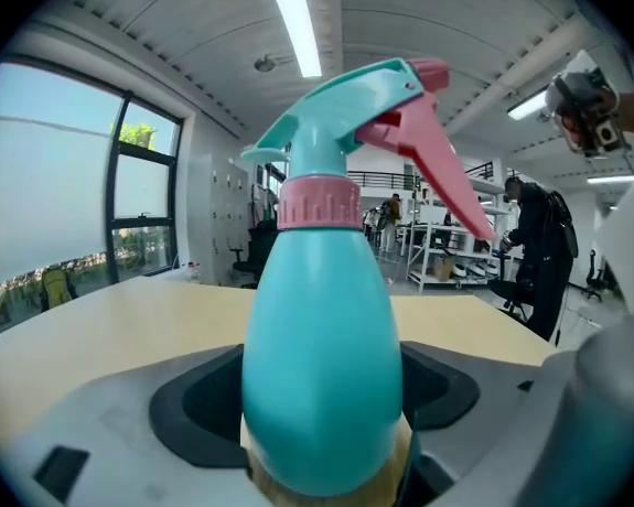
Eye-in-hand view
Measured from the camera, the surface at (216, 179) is one hundred ninety-one centimetres away.
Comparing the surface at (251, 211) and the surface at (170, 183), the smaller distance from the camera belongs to the surface at (170, 183).
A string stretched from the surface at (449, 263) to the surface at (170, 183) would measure four hundred twenty-seven centimetres.
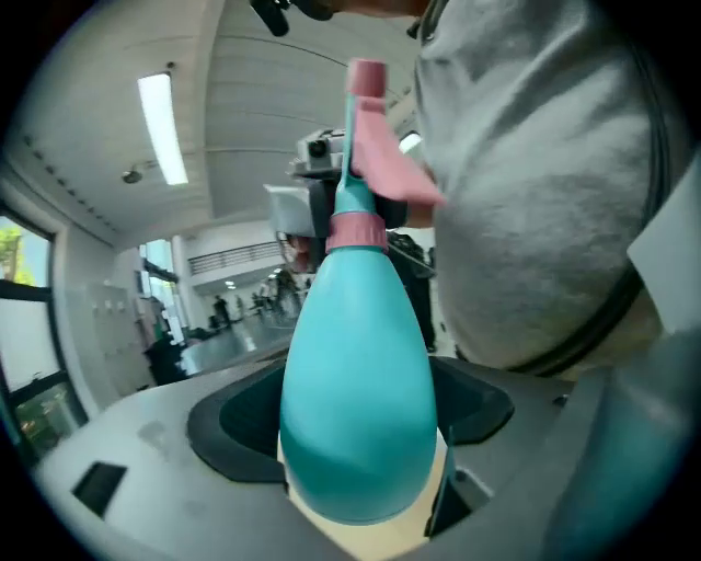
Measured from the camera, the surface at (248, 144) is one hundred forty-two centimetres away.
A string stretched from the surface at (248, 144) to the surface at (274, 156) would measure forty-two centimetres.
